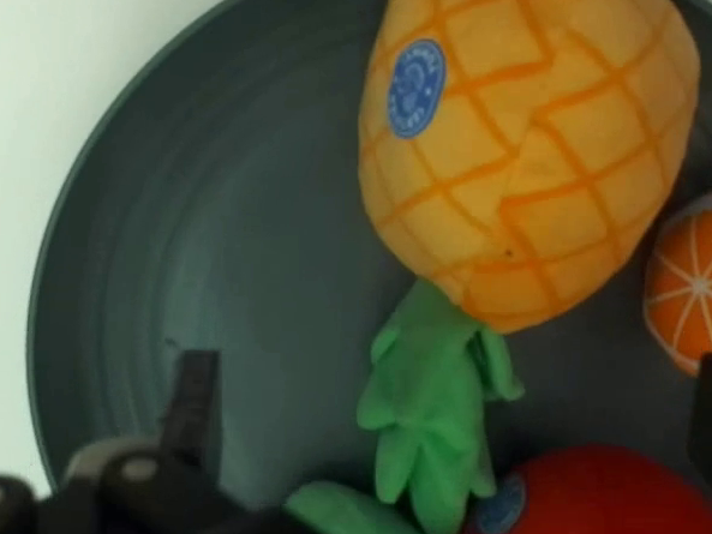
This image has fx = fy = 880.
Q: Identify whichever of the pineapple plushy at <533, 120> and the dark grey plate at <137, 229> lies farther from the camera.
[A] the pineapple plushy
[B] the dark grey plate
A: [B]
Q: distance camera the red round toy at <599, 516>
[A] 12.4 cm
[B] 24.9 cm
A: [B]
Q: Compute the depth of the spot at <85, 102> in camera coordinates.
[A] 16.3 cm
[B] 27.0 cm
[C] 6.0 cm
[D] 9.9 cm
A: [B]
